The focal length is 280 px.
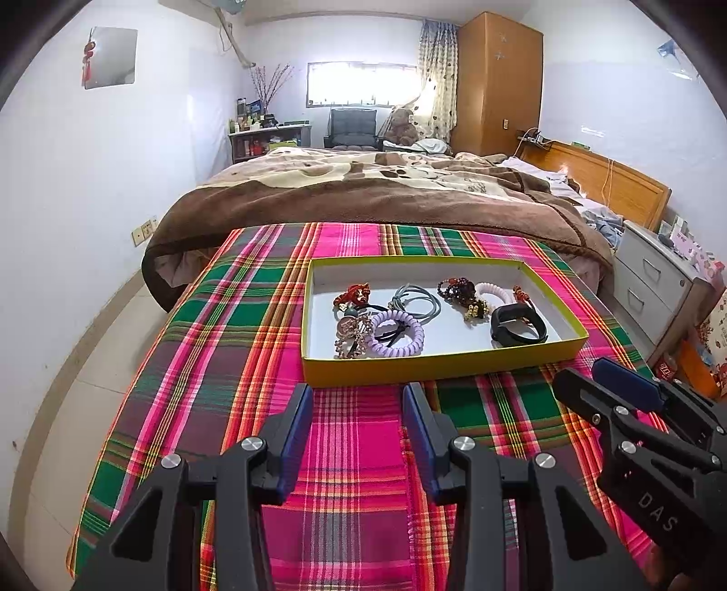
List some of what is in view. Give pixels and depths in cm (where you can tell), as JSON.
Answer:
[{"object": "dark bead bracelet", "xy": [450, 289]}, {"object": "red-orange clip", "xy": [355, 293], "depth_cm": 28.1}, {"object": "small red charm", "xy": [523, 296], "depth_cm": 30.1}, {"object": "plaid cloth", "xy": [191, 346], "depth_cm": 23.5}, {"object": "lilac coil bracelet", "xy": [396, 335]}, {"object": "yellow tray", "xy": [436, 371], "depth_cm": 21.1}]

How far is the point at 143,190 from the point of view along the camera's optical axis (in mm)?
1137

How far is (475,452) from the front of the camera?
2.81 inches

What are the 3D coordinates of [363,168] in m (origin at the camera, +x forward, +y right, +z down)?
(1.067, 0.014, -0.634)

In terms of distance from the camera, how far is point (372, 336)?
242 millimetres

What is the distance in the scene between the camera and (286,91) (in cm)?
210.6

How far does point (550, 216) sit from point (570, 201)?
0.52 metres

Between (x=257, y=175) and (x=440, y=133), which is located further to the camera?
(x=440, y=133)

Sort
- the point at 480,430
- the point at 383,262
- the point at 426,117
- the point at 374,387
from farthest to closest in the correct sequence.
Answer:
the point at 426,117 → the point at 383,262 → the point at 374,387 → the point at 480,430

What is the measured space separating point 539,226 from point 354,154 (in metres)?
1.10

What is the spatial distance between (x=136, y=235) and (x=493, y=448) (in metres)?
1.77

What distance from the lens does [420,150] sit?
2.24 m

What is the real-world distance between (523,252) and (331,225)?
34.2 cm

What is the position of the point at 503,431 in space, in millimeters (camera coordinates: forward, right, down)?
(182, 110, 87)

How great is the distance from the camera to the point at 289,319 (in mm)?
274

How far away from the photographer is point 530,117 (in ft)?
5.16

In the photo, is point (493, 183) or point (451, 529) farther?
point (493, 183)

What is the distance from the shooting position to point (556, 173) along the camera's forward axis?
1342mm
